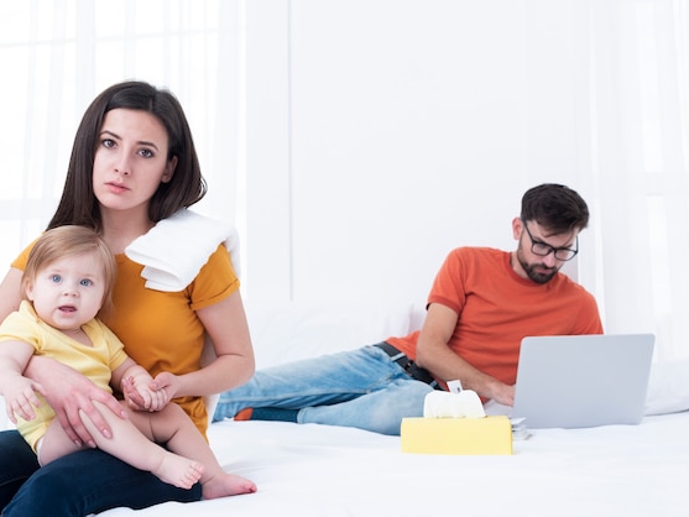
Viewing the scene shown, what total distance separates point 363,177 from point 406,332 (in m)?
0.65

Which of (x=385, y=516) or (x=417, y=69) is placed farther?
(x=417, y=69)

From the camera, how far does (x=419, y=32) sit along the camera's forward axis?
3294 millimetres

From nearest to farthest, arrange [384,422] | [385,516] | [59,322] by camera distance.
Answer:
[385,516]
[59,322]
[384,422]

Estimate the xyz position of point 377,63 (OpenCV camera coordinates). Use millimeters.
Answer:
(128, -745, 3337)

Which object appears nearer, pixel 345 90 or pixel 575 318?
pixel 575 318

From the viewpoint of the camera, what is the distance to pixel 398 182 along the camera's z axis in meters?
3.29

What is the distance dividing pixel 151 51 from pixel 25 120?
0.61 meters

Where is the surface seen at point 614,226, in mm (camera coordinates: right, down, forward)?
(944, -110, 3069)

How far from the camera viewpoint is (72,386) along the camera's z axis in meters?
1.42

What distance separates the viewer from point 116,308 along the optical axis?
5.38 feet

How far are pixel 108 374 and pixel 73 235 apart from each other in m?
0.26

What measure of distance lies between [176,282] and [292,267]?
5.82 feet

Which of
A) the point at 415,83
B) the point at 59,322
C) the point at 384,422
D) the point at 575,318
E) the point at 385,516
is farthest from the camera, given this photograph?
the point at 415,83

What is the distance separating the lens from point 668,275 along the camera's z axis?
303 cm

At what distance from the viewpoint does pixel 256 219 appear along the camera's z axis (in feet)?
11.2

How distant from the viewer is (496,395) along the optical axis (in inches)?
98.3

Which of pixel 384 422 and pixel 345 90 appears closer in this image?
pixel 384 422

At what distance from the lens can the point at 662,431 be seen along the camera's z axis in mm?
2189

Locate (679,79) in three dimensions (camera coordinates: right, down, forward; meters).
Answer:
(1.17, -0.62, 3.06)

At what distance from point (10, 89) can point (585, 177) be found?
235 cm

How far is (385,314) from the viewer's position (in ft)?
9.88

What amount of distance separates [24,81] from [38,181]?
1.45ft
